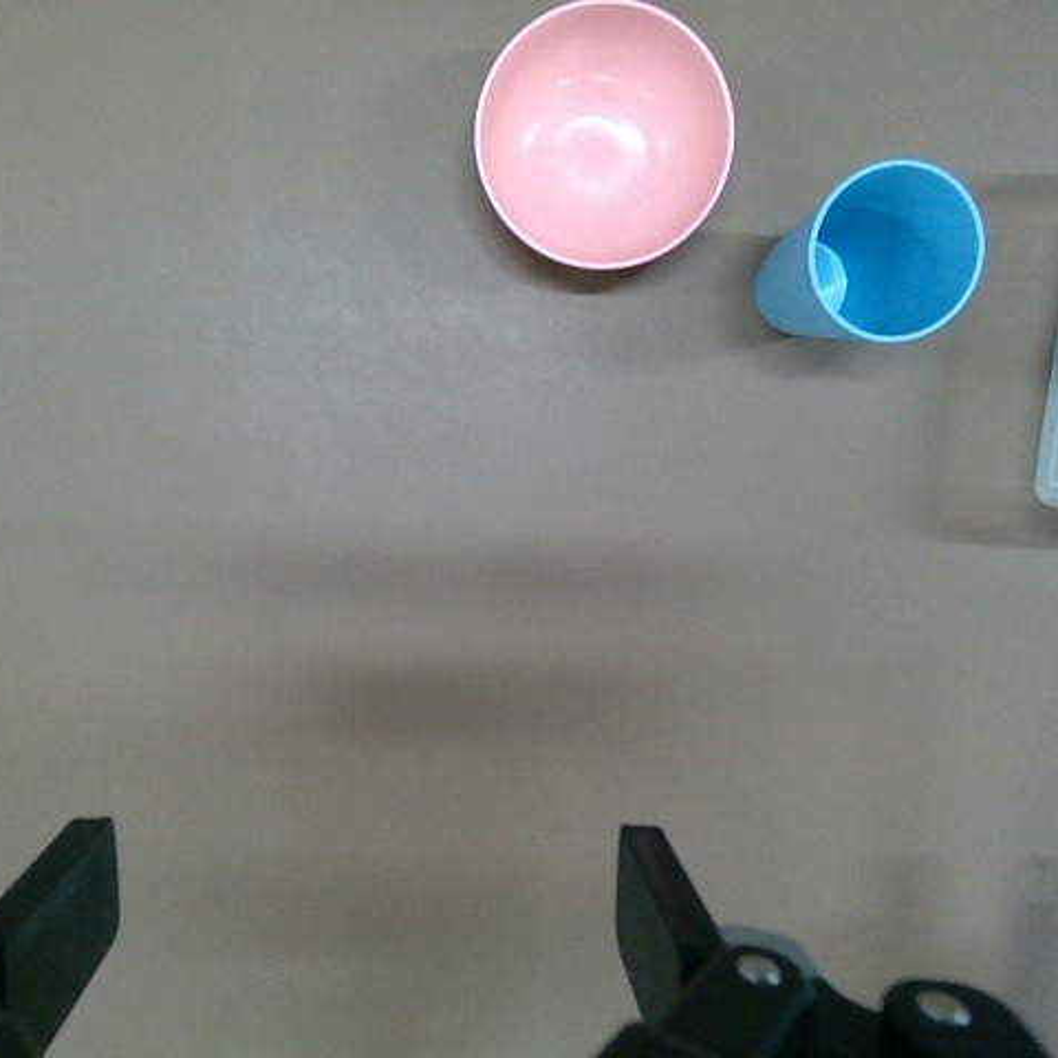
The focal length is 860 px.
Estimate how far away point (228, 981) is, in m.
0.558
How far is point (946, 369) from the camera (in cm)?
50.2
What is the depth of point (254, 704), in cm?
53.2
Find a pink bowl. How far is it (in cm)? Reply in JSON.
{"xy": [605, 122], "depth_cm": 47.1}
